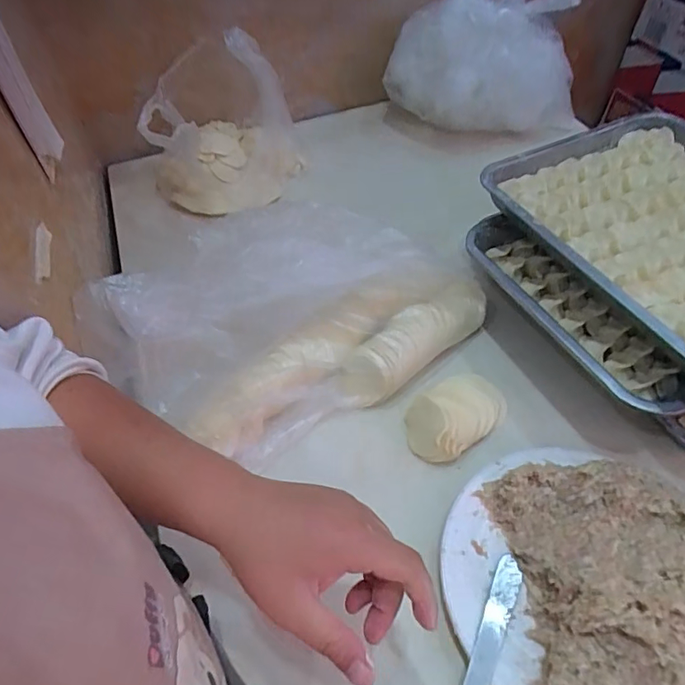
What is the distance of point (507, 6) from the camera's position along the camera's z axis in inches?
33.10

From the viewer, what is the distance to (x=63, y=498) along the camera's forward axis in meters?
0.22

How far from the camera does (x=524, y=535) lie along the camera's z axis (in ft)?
1.41

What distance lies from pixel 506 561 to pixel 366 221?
35.0 centimetres

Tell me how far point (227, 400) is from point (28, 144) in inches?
13.03

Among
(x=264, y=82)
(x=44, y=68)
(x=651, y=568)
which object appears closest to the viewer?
(x=651, y=568)

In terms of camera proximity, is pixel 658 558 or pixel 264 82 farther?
pixel 264 82

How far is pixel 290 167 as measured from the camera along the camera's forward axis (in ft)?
2.62

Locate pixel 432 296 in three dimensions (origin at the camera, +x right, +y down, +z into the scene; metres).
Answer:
(0.104, -0.053, 0.571)

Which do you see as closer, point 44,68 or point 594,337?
point 594,337

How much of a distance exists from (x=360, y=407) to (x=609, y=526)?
25.0 centimetres

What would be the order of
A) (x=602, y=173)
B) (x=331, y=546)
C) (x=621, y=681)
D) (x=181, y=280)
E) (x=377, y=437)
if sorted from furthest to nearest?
(x=602, y=173)
(x=377, y=437)
(x=181, y=280)
(x=621, y=681)
(x=331, y=546)

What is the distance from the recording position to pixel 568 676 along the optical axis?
0.34 m

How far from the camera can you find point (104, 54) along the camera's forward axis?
0.76m

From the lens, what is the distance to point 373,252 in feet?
1.72

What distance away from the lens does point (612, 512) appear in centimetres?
40.5

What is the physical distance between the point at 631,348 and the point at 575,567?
0.23 m

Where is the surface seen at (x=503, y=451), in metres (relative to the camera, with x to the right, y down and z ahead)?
(0.157, 0.107, 0.485)

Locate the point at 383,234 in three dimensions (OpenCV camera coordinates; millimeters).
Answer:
(43, -113, 521)

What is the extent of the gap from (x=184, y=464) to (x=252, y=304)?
0.728 feet

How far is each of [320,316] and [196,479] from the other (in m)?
0.26

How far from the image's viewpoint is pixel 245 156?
77.1 centimetres

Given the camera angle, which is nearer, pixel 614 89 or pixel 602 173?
pixel 602 173
